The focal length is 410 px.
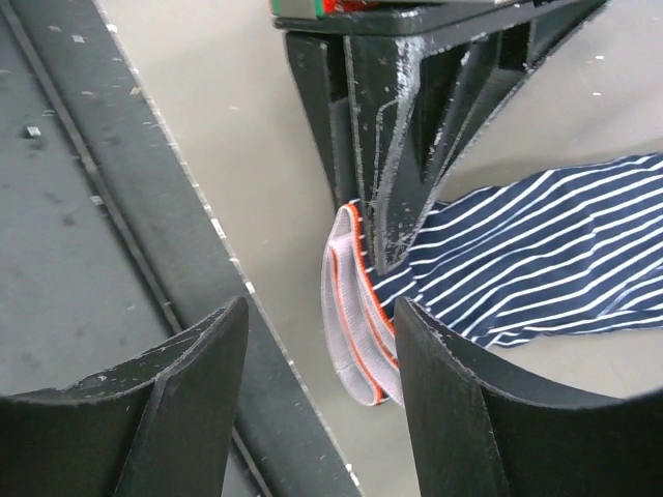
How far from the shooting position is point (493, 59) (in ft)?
0.41

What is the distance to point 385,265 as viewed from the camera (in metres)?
0.14

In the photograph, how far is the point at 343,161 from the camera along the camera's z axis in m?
0.14

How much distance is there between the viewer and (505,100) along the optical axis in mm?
135

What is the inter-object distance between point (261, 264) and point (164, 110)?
0.08 meters

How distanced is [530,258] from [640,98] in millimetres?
121

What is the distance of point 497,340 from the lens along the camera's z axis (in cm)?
19.6

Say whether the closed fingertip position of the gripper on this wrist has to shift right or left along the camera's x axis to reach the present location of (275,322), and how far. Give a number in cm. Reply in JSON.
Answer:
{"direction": "left", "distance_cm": 2.2}

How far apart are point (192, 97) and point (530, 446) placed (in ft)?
0.62

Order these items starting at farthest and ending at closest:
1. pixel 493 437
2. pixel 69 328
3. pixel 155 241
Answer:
pixel 155 241
pixel 69 328
pixel 493 437

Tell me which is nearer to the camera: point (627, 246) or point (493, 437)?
point (493, 437)

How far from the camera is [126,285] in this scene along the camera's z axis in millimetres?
176

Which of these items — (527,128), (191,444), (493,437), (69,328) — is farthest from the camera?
(527,128)

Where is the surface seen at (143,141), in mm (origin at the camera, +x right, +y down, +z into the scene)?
(-91, -54, 196)

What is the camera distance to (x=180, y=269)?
193mm

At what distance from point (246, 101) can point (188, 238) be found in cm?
7.1

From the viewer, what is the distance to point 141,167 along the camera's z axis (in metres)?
0.20

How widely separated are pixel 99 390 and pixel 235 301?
0.231ft

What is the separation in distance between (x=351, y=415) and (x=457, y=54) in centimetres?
15.3

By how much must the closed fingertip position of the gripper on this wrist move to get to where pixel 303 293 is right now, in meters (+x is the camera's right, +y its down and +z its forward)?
(-0.009, -0.001, 0.040)

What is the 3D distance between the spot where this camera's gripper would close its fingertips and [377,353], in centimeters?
3.8

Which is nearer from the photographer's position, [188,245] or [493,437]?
[493,437]

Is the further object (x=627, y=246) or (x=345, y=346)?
(x=627, y=246)

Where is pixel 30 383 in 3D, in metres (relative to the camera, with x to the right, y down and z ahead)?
(-0.123, 0.054, 0.164)

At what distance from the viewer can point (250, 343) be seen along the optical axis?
0.19m

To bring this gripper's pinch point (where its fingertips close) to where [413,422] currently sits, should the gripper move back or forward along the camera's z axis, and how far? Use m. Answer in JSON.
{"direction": "back", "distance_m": 0.031}

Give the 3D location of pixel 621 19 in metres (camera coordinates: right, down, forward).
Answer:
(0.164, -0.132, 0.228)
